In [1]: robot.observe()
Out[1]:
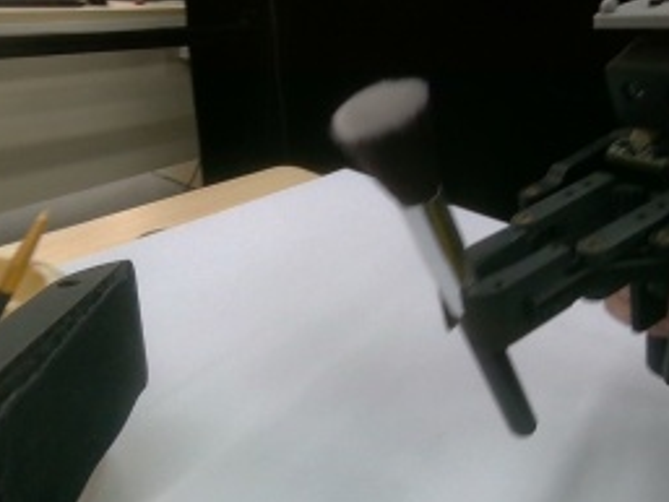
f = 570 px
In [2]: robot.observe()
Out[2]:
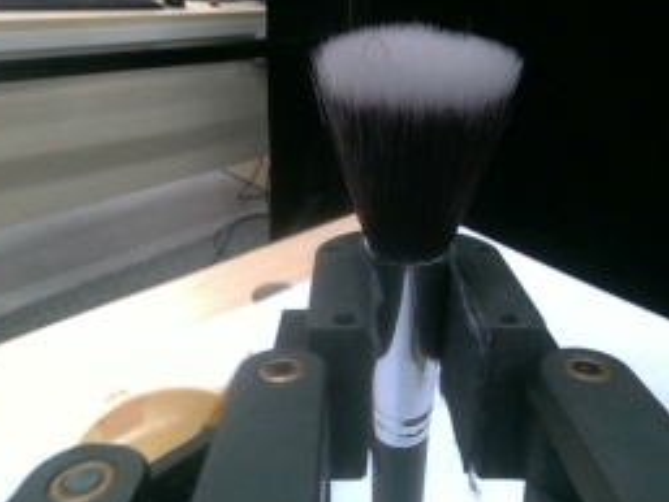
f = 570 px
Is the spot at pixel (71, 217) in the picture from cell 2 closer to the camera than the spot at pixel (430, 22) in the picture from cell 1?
nope
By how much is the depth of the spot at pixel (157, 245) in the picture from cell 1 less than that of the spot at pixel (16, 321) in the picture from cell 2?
104 cm
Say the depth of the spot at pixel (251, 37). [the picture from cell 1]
approximately 141 cm
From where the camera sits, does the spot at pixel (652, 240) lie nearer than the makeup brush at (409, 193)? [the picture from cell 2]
nope
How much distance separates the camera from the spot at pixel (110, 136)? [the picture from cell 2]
approximately 154 cm
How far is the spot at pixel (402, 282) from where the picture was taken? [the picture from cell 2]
approximately 9 cm
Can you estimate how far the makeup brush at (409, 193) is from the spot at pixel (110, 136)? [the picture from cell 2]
approximately 161 cm
